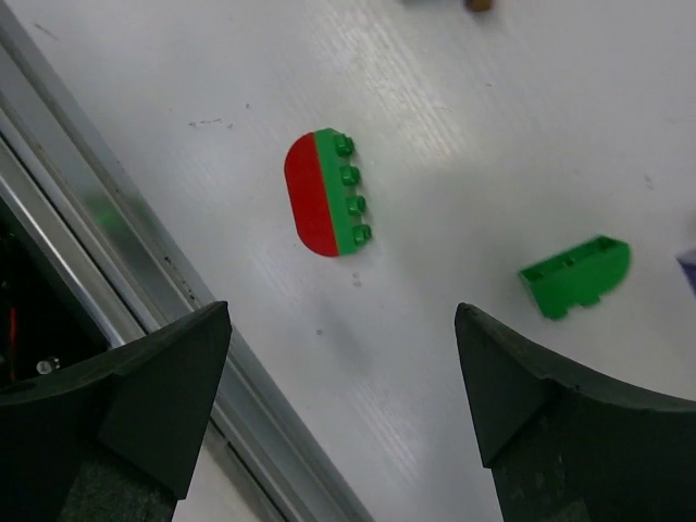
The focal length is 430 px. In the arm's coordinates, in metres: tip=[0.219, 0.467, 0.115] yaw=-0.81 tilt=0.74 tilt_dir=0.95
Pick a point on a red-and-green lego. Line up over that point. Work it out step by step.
Red-and-green lego: pixel (324, 195)
Where the gripper would land: (378, 267)
Offset right in the picture ≈ -0.024 m
Offset up in the picture ≈ 0.040 m
Picture right, in the arm's axes = (cos(yaw), sin(yaw)) = (cos(-0.81), sin(-0.81)) = (0.689, -0.724)
Picture up, in the arm's axes = (-sin(yaw), cos(yaw)) = (0.724, 0.689)
Move = offset right × picture right + offset up × picture up = -0.024 × (0.689, -0.724) + 0.040 × (0.724, 0.689) = (0.012, 0.045) m
Target = tip + move = (0.219, 0.467) + (0.012, 0.045) = (0.231, 0.512) m
Length of the move = √(0.012² + 0.045²) = 0.047 m
Lined up before the move (within 0.02 m)? 0.047 ≥ 0.02, so no
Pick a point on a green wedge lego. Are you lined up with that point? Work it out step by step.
Green wedge lego: pixel (575, 275)
Where the gripper would land: (378, 267)
Offset right in the picture ≈ 0.097 m
Offset up in the picture ≈ 0.005 m
Picture right, in the arm's axes = (cos(yaw), sin(yaw)) = (cos(-0.81), sin(-0.81)) = (0.689, -0.724)
Picture up, in the arm's axes = (-sin(yaw), cos(yaw)) = (0.724, 0.689)
Move = offset right × picture right + offset up × picture up = 0.097 × (0.689, -0.724) + 0.005 × (0.724, 0.689) = (0.070, -0.067) m
Target = tip + move = (0.219, 0.467) + (0.070, -0.067) = (0.289, 0.400) m
Length of the move = √(0.070² + (-0.067)²) = 0.097 m
Lined up (within 0.02 m)? 0.097 ≥ 0.02, so no
